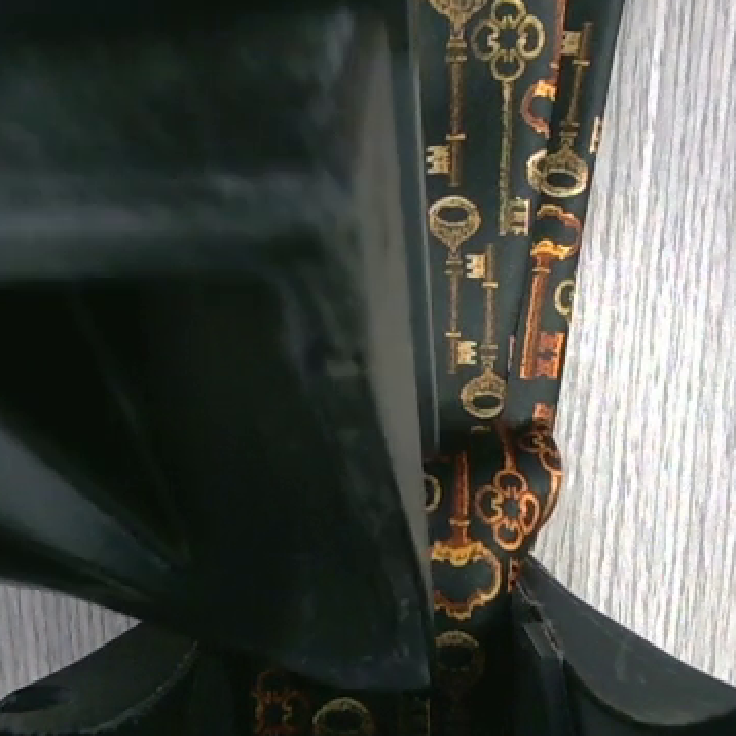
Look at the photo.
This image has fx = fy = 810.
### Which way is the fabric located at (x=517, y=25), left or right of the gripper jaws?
right

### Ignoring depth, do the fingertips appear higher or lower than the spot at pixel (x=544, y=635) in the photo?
higher

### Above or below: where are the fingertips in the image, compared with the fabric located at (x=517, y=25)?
below

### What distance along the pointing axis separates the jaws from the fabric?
approx. 2 centimeters

